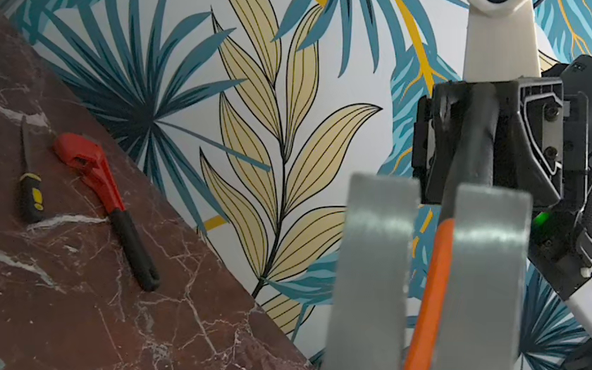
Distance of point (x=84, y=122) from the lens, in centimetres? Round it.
75 cm
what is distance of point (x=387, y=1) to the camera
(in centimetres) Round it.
70 cm
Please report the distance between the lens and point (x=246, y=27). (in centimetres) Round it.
76 cm
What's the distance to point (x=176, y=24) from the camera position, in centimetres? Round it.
78 cm
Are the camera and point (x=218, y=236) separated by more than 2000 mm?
no
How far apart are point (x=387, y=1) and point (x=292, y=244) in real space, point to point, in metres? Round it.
0.39 m
